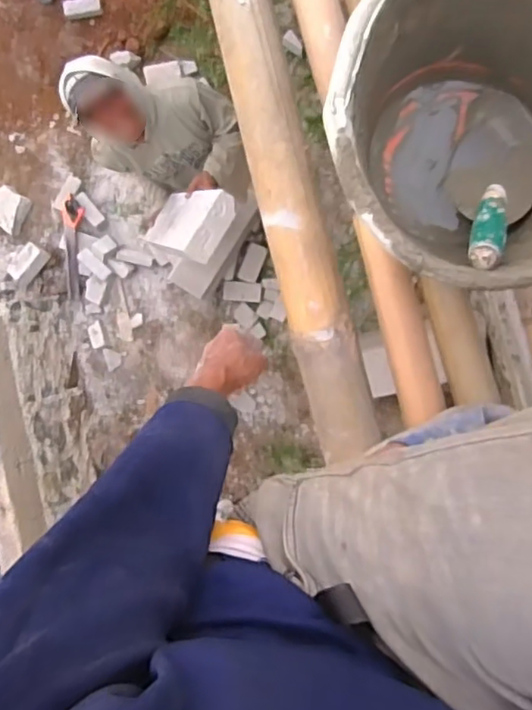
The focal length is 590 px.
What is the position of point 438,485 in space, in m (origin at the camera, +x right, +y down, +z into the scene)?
(0.105, 0.078, 0.366)

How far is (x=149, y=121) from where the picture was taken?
175.4 centimetres

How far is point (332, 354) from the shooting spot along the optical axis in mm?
671

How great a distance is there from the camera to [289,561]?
45.6 centimetres

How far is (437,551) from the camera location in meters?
0.348

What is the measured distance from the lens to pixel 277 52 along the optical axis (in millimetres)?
677

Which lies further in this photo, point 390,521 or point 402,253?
point 402,253

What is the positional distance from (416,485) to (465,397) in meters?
0.313

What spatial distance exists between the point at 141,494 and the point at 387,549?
0.535ft

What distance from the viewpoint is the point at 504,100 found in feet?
2.052

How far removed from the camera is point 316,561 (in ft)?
1.452

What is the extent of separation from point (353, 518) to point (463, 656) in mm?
102

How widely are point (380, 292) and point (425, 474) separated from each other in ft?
1.089

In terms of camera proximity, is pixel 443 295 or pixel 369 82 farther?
pixel 443 295

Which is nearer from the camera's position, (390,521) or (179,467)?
(390,521)

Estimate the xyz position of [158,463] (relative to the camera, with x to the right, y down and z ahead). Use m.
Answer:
(-0.077, 0.076, 0.443)

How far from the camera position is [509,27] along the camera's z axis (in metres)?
0.532

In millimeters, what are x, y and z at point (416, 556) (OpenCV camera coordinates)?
(89, 117, 359)

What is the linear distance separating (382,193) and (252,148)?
16.2cm

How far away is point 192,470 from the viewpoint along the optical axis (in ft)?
1.575

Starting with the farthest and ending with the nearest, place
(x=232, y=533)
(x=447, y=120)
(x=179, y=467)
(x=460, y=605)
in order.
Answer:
(x=447, y=120)
(x=232, y=533)
(x=179, y=467)
(x=460, y=605)

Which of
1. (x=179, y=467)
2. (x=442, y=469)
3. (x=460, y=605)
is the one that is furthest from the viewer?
(x=179, y=467)

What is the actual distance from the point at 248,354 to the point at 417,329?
19.8 centimetres
